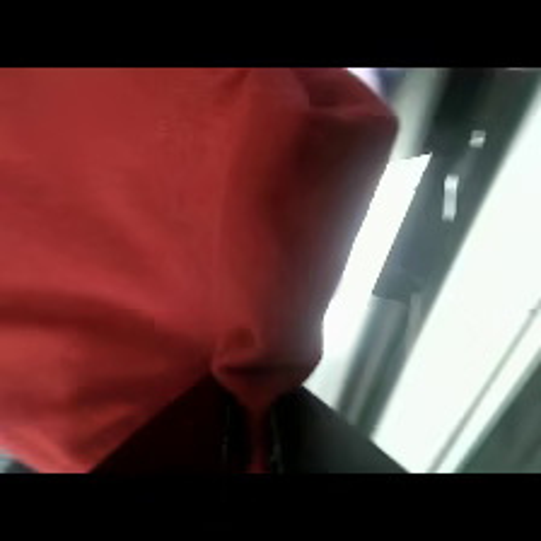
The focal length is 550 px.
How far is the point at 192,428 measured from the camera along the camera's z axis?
4.48 inches

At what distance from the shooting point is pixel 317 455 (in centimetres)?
10.5

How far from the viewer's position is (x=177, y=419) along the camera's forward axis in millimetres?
119

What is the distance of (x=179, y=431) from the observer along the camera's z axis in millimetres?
113

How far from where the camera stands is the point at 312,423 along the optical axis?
0.118 metres

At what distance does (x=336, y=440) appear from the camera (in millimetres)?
111

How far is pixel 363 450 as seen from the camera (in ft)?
0.350
